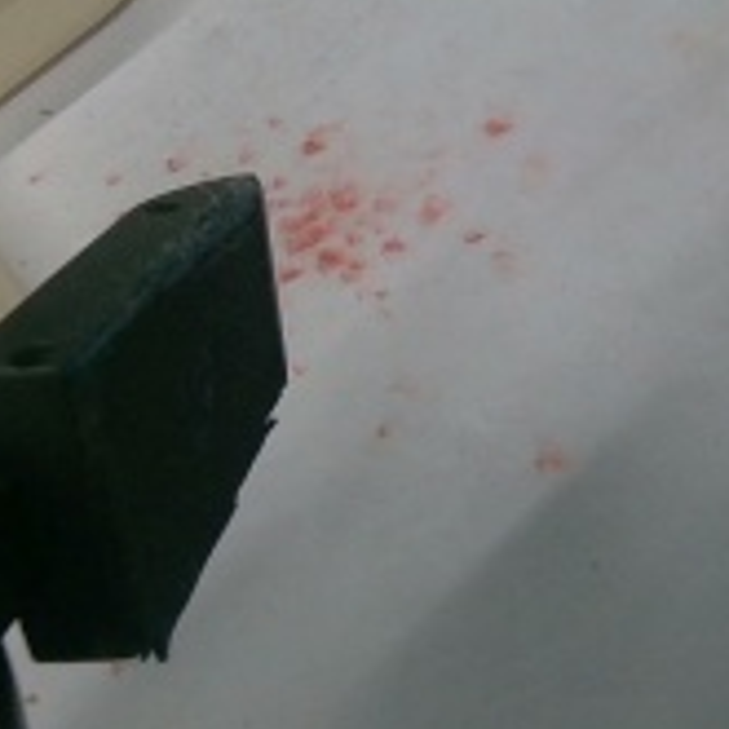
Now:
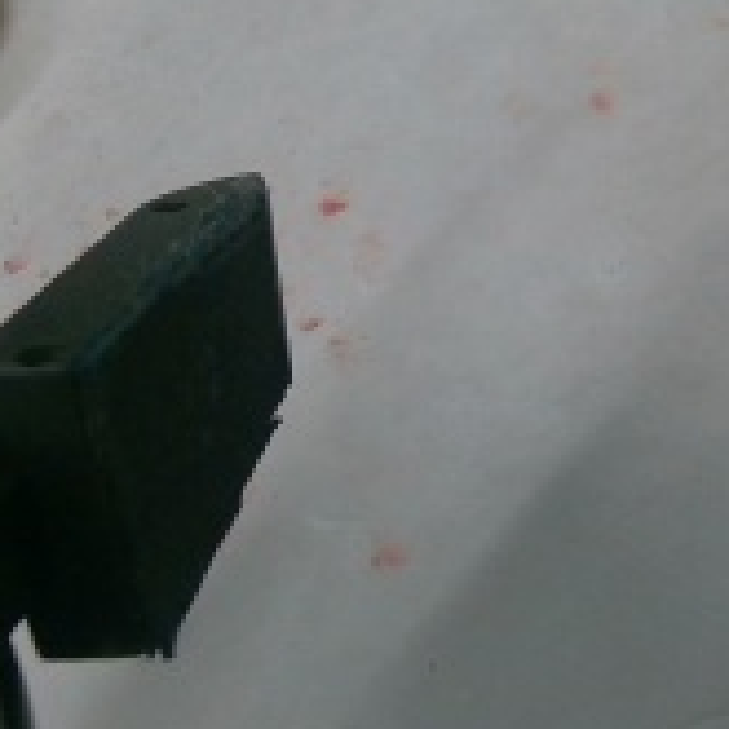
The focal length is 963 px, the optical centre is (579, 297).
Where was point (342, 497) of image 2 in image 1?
[504, 400]
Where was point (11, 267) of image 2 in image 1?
[173, 166]
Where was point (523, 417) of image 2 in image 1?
[689, 337]
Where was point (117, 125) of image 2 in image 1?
[279, 41]
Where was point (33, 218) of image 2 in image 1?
[195, 122]
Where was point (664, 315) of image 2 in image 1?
out of view
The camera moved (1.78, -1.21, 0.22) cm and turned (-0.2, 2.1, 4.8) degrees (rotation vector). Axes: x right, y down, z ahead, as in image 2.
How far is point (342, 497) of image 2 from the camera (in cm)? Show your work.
Match in image 1: (504, 400)
Lens distortion: small
Without the rotation = (504, 400) rotated by (0.2, -2.1, -4.8) degrees = (477, 404)
Parallax in x = 477 - 342 = 135 px
Pixels from centre = 477 - 579 = -102 px
Depth = (focal length · move right - pixels from centre · move ahead) / parallax = (963 · 1.78 - (-102) · 0.22) / 135 = (1714.14 - (-22.44)) / 135 = 1736.58 / 135 = 12.9 cm
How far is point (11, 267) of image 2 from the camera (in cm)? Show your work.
Match in image 1: (173, 166)
Lens distortion: small
Without the rotation = (173, 166) rotated by (0.2, -2.1, -4.8) degrees = (121, 197)
Parallax in x = 121 - 11 = 110 px
Pixels from centre = 121 - 579 = -458 px
Depth = (focal length · move right - pixels from centre · move ahead) / parallax = (963 · 1.78 - (-458) · 0.22) / 110 = (1714.14 - (-100.76)) / 110 = 1814.9 / 110 = 16.5 cm
